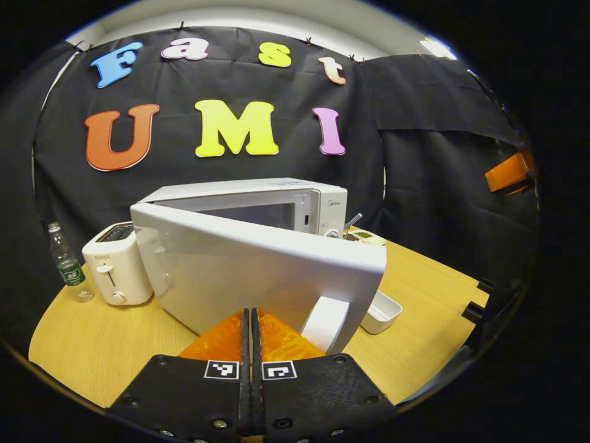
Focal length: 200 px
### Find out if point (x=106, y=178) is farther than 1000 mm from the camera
no

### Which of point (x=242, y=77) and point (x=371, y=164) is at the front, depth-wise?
point (x=242, y=77)

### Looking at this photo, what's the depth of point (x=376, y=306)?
around 351 mm

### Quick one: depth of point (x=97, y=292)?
around 253 mm

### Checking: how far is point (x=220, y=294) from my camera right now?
around 167 mm

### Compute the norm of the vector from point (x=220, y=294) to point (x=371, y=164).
around 1079 mm

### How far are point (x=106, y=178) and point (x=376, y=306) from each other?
around 900 mm

